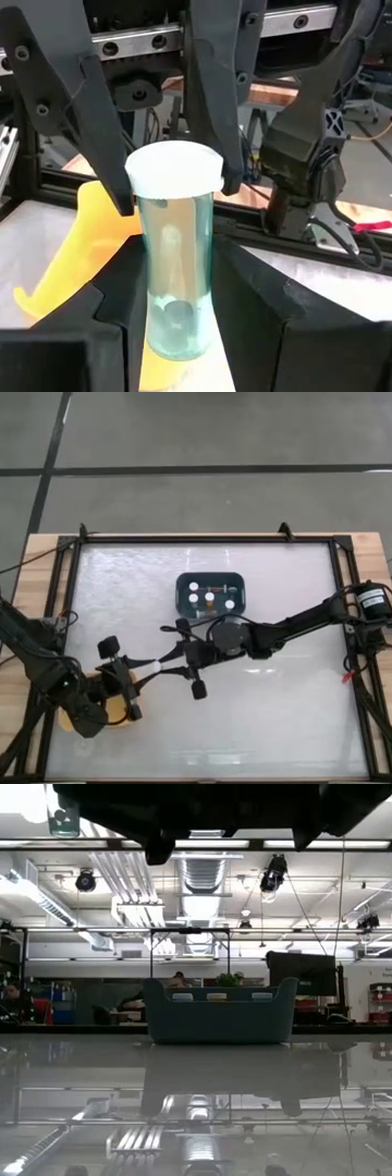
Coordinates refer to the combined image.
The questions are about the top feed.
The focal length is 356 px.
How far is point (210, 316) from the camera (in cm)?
10.4
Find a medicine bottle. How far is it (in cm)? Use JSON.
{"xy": [177, 261], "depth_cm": 9.2}
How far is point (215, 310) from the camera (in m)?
0.097
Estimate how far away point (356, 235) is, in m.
0.455
